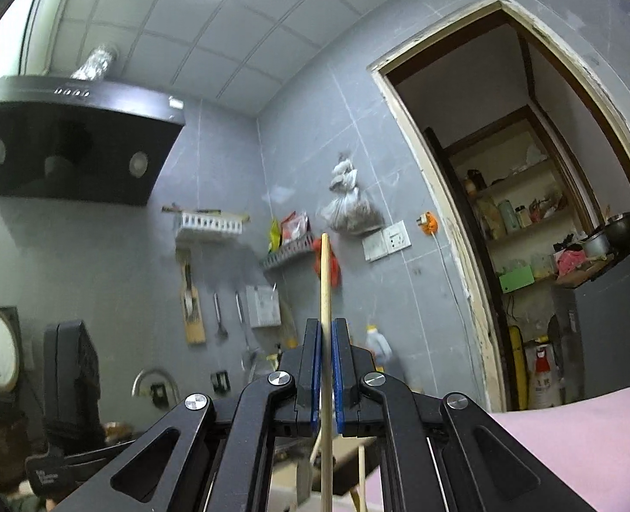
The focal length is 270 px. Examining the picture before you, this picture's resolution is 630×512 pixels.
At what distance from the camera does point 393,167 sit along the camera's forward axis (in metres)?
0.862

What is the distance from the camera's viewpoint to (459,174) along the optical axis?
1.869 m

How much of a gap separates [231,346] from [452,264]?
812 millimetres

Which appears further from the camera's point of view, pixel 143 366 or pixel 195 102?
pixel 195 102

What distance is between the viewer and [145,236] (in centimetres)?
83.7

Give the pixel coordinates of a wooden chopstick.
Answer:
(326, 278)

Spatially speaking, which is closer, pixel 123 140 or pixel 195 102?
pixel 123 140

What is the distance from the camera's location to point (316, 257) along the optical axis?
1.087 meters

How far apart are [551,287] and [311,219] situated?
68.03 inches

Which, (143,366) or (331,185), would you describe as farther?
(331,185)

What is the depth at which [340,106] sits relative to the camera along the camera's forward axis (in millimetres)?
1031

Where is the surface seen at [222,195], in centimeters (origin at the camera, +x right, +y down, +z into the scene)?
(-42.2, -27.2, 114.5)

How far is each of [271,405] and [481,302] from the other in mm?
771

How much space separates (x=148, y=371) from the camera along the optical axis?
55.3cm

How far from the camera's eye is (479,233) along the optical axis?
5.058ft

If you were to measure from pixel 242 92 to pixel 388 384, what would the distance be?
1.616 metres

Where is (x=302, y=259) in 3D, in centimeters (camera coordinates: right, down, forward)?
(-5.5, 1.7, 114.1)

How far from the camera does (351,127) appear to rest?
98.8cm
